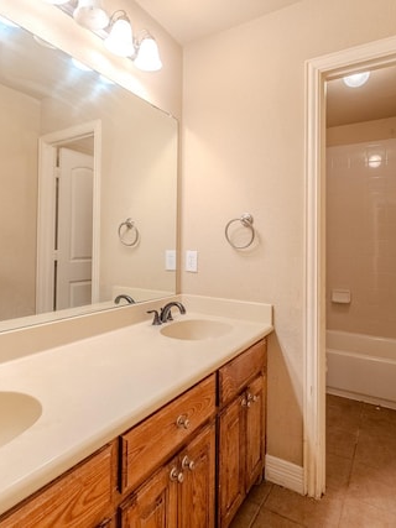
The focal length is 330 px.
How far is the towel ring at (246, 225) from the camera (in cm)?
175.6
